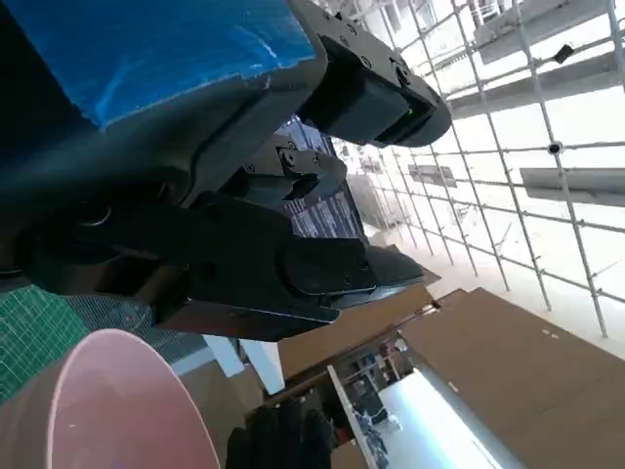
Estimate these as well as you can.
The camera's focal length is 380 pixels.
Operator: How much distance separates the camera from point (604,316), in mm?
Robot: Roughly 2750 millimetres
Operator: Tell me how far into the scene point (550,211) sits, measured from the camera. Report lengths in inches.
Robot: Roughly 116 inches
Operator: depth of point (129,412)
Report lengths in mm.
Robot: Roughly 309 millimetres
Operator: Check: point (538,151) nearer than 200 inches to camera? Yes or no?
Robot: Yes
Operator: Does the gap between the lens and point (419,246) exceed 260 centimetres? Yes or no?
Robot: Yes
